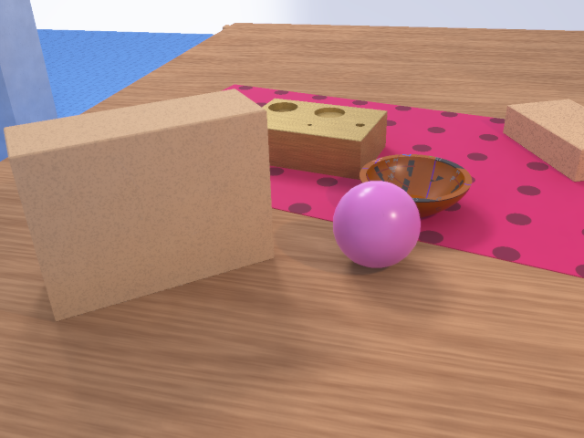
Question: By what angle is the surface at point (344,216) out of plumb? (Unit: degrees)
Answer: 27

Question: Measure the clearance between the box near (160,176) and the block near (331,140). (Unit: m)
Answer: 0.101

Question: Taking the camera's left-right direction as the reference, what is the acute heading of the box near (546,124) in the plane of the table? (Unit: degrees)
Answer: 79

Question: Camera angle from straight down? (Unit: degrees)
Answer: 61

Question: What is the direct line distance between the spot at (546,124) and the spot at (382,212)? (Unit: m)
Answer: 0.245

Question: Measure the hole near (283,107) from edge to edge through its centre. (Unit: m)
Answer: 0.028

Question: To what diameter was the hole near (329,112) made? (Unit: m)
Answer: 0.028

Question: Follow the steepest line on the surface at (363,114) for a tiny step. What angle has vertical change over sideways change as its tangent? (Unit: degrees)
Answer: 0

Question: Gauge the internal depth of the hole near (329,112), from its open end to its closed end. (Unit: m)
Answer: 0.004

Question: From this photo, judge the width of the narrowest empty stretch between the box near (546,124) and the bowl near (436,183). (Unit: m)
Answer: 0.099

